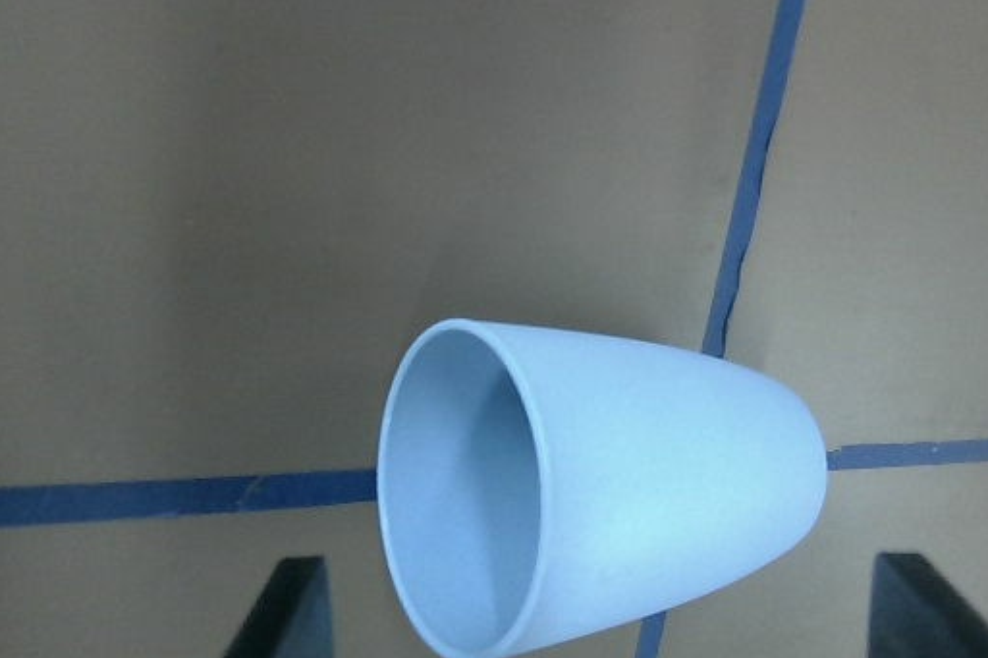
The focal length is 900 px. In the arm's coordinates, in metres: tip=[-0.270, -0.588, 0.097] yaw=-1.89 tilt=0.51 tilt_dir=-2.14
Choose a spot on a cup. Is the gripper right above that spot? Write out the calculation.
Cup: at (579, 481)
Spot straight below the gripper: (541, 528)
Gap right in the image ~ 0.010 m
Gap up in the image ~ 0.007 m
Image right, in the arm's axes = (cos(yaw), sin(yaw)) = (cos(-1.89), sin(-1.89)) = (-0.314, -0.949)
Image up, in the arm's axes = (-sin(yaw), cos(yaw)) = (0.949, -0.314)
Move = gap right * image right + gap up * image up = 0.010 * (-0.314, -0.949) + 0.007 * (0.949, -0.314) = (0.004, -0.012) m
Goal = tip + move = (-0.270, -0.588) + (0.004, -0.012) = (-0.266, -0.600) m
Length of the move = sqrt(0.004**2 + (-0.012)**2) = 0.013 m
Lined up (within 0.02 m)? 0.013 < 0.02, so yes
